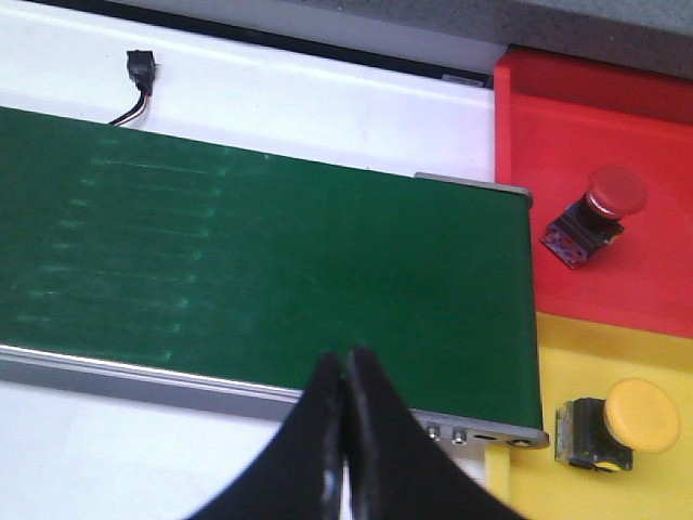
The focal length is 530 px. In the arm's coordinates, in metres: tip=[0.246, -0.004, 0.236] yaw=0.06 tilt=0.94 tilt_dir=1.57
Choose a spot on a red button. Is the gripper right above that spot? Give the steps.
Red button: pixel (606, 200)
Spot straight below the gripper: (327, 504)
Gap right in the picture ≈ 0.179 m
Gap up in the picture ≈ 0.177 m
Picture right, in the arm's axes = (cos(yaw), sin(yaw)) = (cos(0.06), sin(0.06)) = (0.998, 0.060)
Picture up, in the arm's axes = (-sin(yaw), cos(yaw)) = (-0.060, 0.998)
Move = gap right × picture right + gap up × picture up = 0.179 × (0.998, 0.060) + 0.177 × (-0.060, 0.998) = (0.168, 0.187) m
Goal = tip + move = (0.246, -0.004) + (0.168, 0.187) = (0.414, 0.183) m
Length of the move = √(0.168² + 0.187²) = 0.251 m
Lined up (within 0.02 m)? 0.251 ≥ 0.02, so no
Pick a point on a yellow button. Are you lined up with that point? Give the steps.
Yellow button: pixel (633, 417)
Spot straight below the gripper: (327, 504)
Gap right in the picture ≈ 0.156 m
Gap up in the picture ≈ 0.040 m
Picture right, in the arm's axes = (cos(yaw), sin(yaw)) = (cos(0.06), sin(0.06)) = (0.998, 0.060)
Picture up, in the arm's axes = (-sin(yaw), cos(yaw)) = (-0.060, 0.998)
Move = gap right × picture right + gap up × picture up = 0.156 × (0.998, 0.060) + 0.040 × (-0.060, 0.998) = (0.153, 0.049) m
Goal = tip + move = (0.246, -0.004) + (0.153, 0.049) = (0.399, 0.045) m
Length of the move = √(0.153² + 0.049²) = 0.161 m
Lined up (within 0.02 m)? 0.161 ≥ 0.02, so no
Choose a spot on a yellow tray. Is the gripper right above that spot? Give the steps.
Yellow tray: pixel (650, 358)
Spot straight below the gripper: (327, 504)
Gap right in the picture ≈ 0.221 m
Gap up in the picture ≈ 0.099 m
Picture right, in the arm's axes = (cos(yaw), sin(yaw)) = (cos(0.06), sin(0.06)) = (0.998, 0.060)
Picture up, in the arm's axes = (-sin(yaw), cos(yaw)) = (-0.060, 0.998)
Move = gap right × picture right + gap up × picture up = 0.221 × (0.998, 0.060) + 0.099 × (-0.060, 0.998) = (0.215, 0.112) m
Goal = tip + move = (0.246, -0.004) + (0.215, 0.112) = (0.461, 0.108) m
Length of the move = √(0.215² + 0.112²) = 0.242 m
Lined up (within 0.02 m)? 0.242 ≥ 0.02, so no
